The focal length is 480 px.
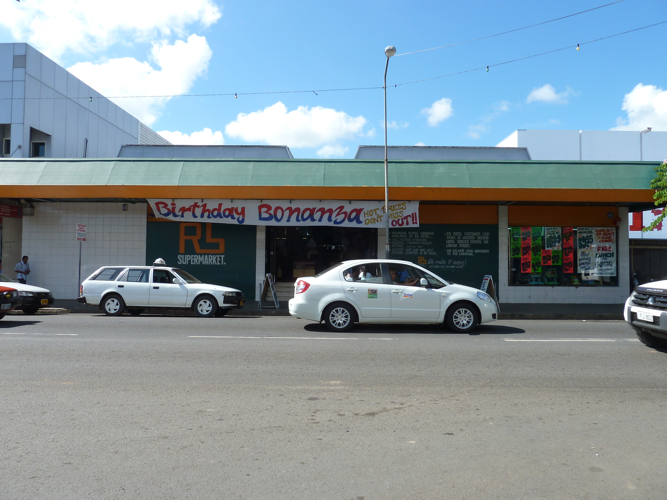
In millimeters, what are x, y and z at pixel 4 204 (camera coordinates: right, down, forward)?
(-11612, -1600, 17031)

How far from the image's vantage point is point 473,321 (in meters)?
10.4

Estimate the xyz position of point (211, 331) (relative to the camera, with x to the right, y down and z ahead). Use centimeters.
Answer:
(-263, 176, 1039)

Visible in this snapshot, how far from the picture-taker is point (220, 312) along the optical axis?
13836 mm

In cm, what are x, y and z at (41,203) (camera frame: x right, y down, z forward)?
(-1080, -171, 1784)

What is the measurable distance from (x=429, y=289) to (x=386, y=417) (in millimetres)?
5881

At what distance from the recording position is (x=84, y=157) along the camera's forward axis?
83.8 ft

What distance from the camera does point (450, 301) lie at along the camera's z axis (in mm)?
10359

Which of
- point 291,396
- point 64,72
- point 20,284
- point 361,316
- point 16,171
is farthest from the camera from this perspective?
point 64,72

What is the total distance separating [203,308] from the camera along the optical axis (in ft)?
43.8

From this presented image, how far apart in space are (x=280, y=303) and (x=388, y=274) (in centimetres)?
711

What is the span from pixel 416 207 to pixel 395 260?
6258mm

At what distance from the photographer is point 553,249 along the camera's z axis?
17312 millimetres

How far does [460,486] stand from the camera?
11.2 feet

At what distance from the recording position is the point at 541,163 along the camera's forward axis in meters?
16.6

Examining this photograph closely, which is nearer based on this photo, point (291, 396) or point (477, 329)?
point (291, 396)

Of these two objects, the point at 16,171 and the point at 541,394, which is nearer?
the point at 541,394

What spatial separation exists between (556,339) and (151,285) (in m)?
10.2

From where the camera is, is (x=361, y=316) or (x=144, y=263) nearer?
(x=361, y=316)

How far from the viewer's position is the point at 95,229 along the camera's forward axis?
17.7 m

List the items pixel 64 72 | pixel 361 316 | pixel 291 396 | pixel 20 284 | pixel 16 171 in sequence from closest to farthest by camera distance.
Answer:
pixel 291 396 < pixel 361 316 < pixel 20 284 < pixel 16 171 < pixel 64 72

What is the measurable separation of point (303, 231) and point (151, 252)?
18.4 feet

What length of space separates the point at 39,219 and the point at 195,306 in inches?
347
